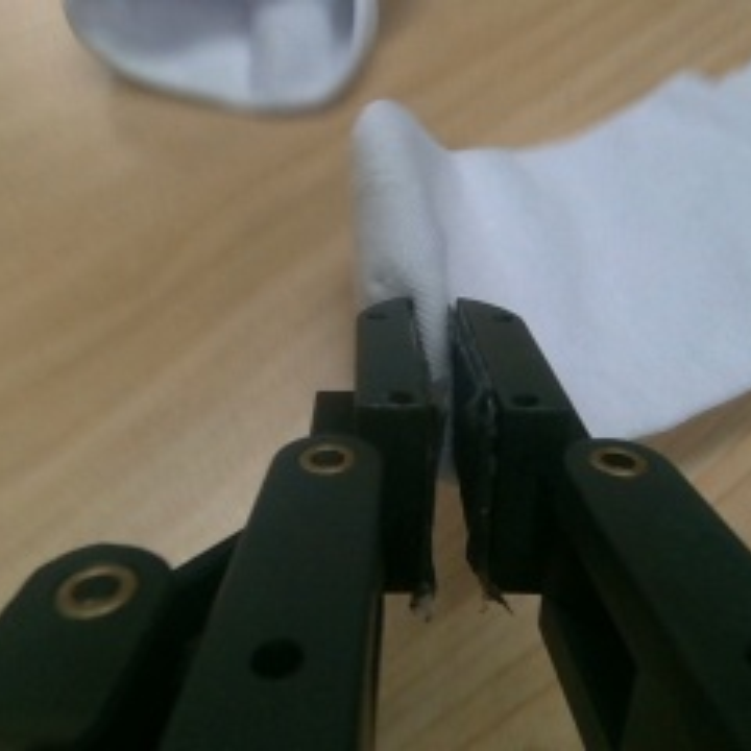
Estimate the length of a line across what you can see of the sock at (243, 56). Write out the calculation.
True span ≈ 7.2 cm
Edges: (101, 56), (361, 56)
Apparent span = 361 - 101 = 260 px
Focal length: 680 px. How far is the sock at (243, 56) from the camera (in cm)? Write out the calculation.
Depth = focal length × true span / apparent span = 680 × 7.2 / 260 = 18.8 cm
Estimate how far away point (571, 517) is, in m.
0.074
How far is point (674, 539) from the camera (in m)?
0.064
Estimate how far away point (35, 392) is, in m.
0.150
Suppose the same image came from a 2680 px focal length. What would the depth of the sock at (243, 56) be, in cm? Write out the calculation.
Depth = focal length × true span / apparent span = 2680 × 7.2 / 260 = 74.2 cm
